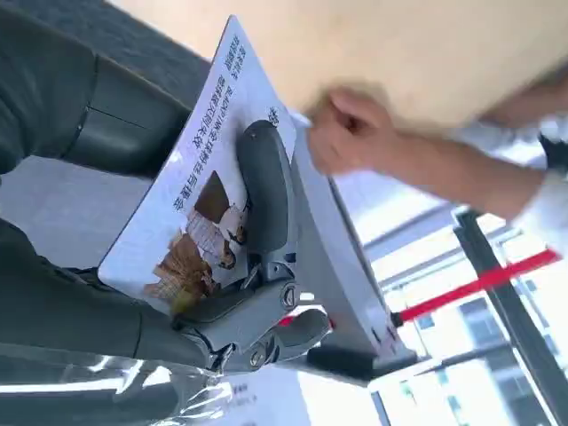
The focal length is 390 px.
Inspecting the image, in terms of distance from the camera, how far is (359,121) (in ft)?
1.353

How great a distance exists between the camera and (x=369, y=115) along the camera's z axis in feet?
1.322

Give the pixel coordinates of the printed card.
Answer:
(195, 177)

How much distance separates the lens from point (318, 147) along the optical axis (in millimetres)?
418

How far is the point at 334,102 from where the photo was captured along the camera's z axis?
15.57 inches

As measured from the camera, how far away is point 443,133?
0.549 metres

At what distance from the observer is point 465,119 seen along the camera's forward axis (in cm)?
53.3
